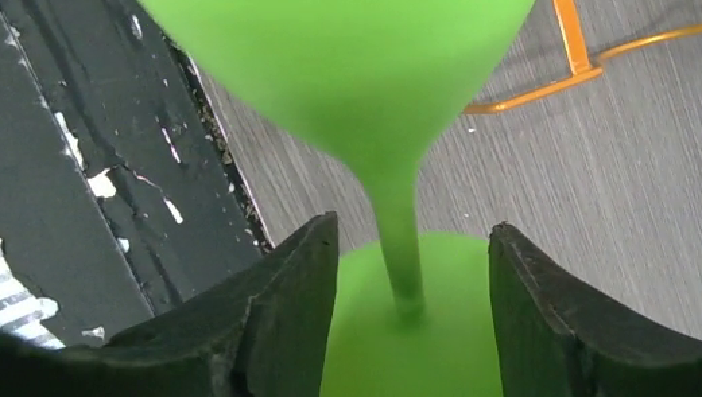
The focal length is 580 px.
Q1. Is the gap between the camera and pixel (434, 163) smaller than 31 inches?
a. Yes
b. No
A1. a.

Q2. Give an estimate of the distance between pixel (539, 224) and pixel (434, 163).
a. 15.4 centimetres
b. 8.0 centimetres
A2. b.

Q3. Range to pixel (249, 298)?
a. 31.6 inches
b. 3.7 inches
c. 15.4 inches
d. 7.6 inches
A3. b.

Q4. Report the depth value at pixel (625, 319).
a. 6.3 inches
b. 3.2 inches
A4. b.

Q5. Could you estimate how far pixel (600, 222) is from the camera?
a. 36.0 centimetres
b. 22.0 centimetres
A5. a.

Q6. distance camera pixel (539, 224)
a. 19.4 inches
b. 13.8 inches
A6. b.

